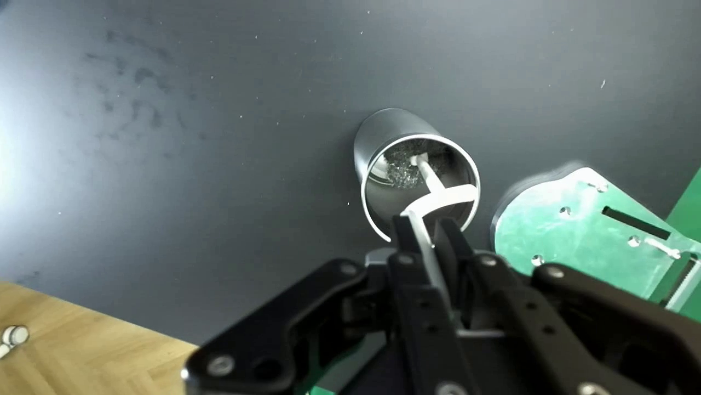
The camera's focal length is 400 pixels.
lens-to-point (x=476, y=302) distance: 120 mm.
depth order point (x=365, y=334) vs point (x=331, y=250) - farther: Point (x=331, y=250).
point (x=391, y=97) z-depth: 492 mm.
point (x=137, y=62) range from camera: 485 mm.
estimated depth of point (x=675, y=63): 478 mm.
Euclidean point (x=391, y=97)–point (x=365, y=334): 407 mm.
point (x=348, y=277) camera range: 115 mm.
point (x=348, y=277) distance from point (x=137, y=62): 489 mm.
